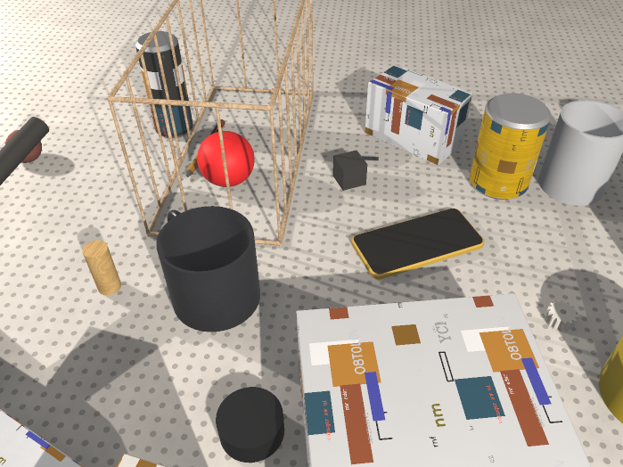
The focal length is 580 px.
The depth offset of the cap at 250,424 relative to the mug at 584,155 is -18.5 centimeters.
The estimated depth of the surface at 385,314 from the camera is 49.3 centimeters.
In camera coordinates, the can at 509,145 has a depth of 66.3 centimeters.
